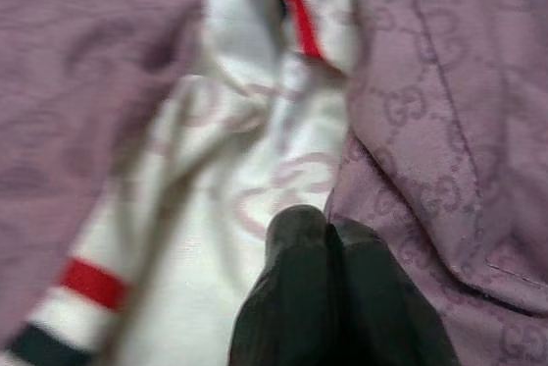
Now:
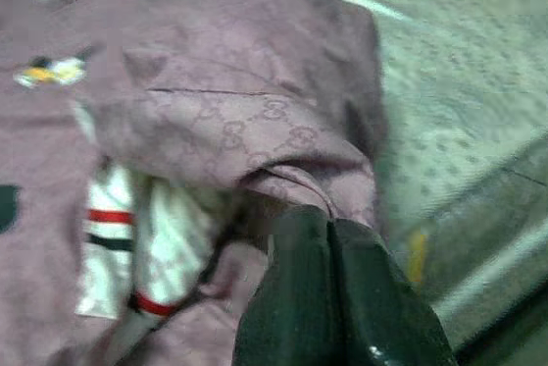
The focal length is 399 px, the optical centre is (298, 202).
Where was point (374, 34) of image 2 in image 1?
out of view
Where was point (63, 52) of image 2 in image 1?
out of view
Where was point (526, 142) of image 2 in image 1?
out of view
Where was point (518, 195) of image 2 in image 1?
out of view
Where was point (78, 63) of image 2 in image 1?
out of view
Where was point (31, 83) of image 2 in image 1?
out of view
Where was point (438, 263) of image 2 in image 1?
out of view
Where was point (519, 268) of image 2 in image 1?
out of view
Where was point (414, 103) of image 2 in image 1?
out of view
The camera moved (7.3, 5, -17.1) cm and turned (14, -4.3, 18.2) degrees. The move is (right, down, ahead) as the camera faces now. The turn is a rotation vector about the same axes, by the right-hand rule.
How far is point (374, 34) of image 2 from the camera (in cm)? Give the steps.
In image 1: out of view, so can't triangulate
Estimated depth: about 29.4 cm
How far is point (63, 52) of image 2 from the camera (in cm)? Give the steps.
In image 1: out of view, so can't triangulate
Estimated depth: about 60.1 cm
